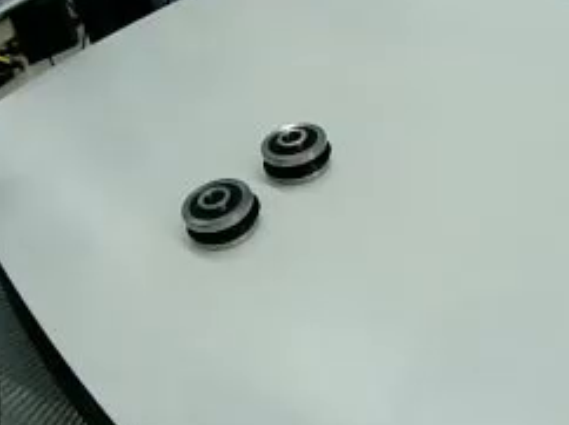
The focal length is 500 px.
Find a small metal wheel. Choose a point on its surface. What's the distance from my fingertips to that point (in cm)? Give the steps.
Where the fingertips would meet: pixel (291, 380), depth: about 12.5 cm
Small metal wheel: pixel (219, 212), depth: about 26.6 cm
Forward = object depth - fingertip depth = 26.6 - 12.5 = 14.1 cm
Right of the fingertips: about -3.5 cm
Down from the fingertips: about -3.0 cm
Straight-line distance = sqrt(forward^2 + right^2 + down^2) = sqrt(14.1^2 + (-3.5)^2 + (-3.0)^2) = 14.8 cm
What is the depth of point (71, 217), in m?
0.333
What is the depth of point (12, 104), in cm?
58.6
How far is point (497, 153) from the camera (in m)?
0.277
